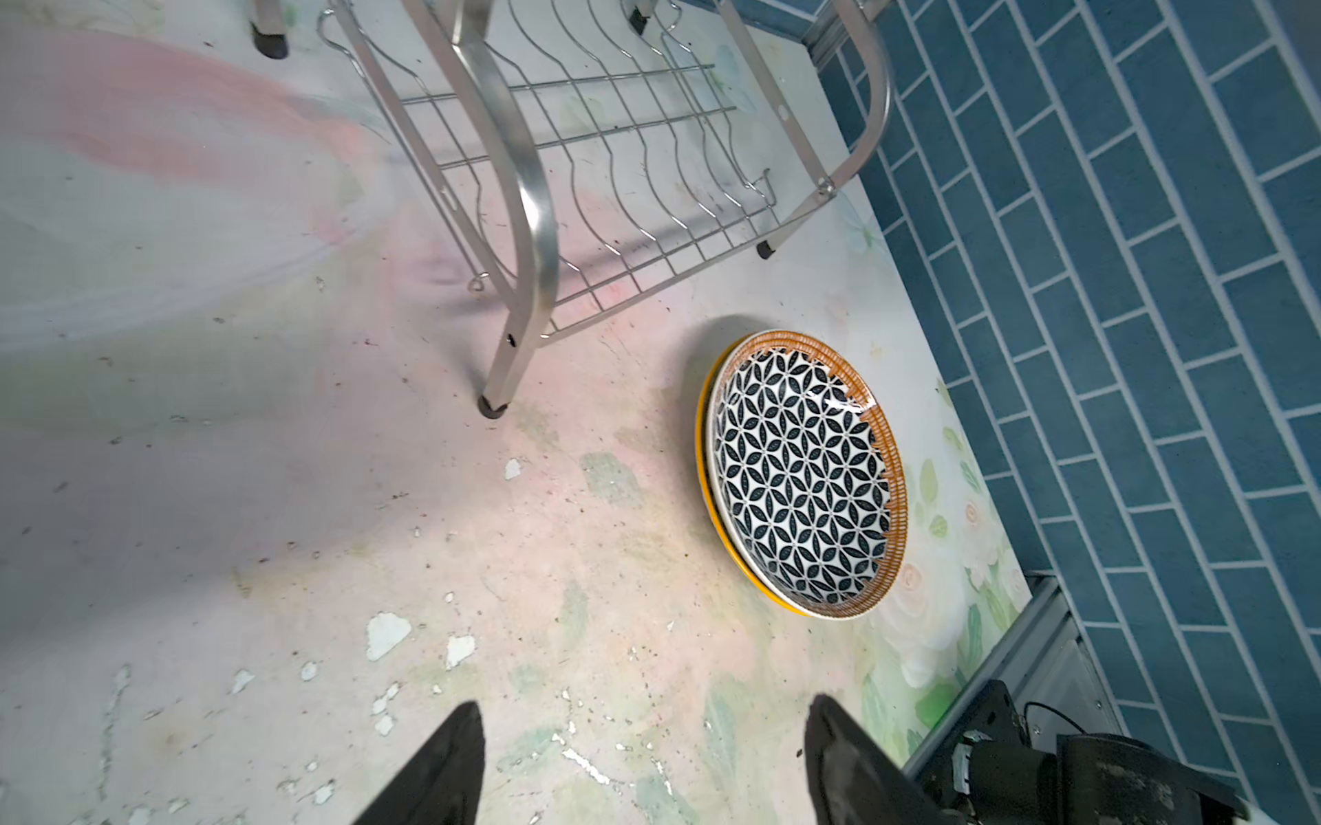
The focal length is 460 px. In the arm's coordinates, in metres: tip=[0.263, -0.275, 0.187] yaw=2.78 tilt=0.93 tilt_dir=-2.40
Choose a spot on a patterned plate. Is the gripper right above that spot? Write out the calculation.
Patterned plate: at (800, 462)
Spot straight below the gripper: (470, 649)
Gap right in the image ~ 0.239 m
Gap up in the image ~ 0.123 m
Image right, in the arm's axes = (cos(yaw), sin(yaw)) = (cos(2.78), sin(2.78)) = (-0.935, 0.354)
Image up, in the arm's axes = (-sin(yaw), cos(yaw)) = (-0.354, -0.935)
Move = gap right * image right + gap up * image up = 0.239 * (-0.935, 0.354) + 0.123 * (-0.354, -0.935) = (-0.267, -0.030) m
Goal = tip + move = (0.263, -0.275) + (-0.267, -0.030) = (-0.004, -0.305) m
Distance to move = sqrt((-0.267)**2 + (-0.030)**2) = 0.269 m
Lined up (within 0.02 m)? 0.269 >= 0.02, so no
